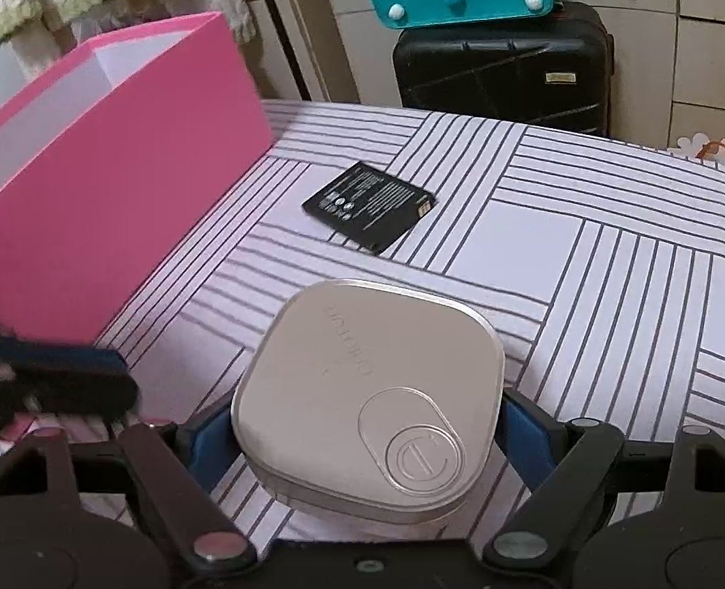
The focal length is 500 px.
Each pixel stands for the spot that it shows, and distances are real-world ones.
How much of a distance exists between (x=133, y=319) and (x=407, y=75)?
2.140ft

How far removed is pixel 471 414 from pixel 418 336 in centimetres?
2.7

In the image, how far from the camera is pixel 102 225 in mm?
260

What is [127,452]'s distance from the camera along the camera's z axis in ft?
0.27

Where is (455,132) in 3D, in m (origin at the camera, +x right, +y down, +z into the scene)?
(0.061, -0.106, 0.318)

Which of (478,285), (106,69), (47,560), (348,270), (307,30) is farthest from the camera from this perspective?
(307,30)

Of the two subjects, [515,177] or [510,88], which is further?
[510,88]

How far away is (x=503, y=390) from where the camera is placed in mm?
129

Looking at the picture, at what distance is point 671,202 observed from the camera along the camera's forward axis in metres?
0.24

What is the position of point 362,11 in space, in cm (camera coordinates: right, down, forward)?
(-0.1, -58.6, 94.1)

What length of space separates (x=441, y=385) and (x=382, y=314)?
0.03 metres

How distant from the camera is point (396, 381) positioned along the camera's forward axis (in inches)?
5.13

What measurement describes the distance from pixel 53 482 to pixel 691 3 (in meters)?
1.01

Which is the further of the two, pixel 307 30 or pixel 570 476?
pixel 307 30

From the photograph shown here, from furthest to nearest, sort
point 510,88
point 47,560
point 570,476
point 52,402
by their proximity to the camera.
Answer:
1. point 510,88
2. point 52,402
3. point 570,476
4. point 47,560

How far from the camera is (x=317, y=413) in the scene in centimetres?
12.5

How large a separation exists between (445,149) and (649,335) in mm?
173

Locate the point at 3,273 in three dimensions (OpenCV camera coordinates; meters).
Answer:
(-0.184, -0.010, 0.214)

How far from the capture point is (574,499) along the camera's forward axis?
0.07 m

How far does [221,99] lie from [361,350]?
0.24 m

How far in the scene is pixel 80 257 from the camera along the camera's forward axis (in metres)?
0.25

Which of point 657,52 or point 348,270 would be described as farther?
point 657,52

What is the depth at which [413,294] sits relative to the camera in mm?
148
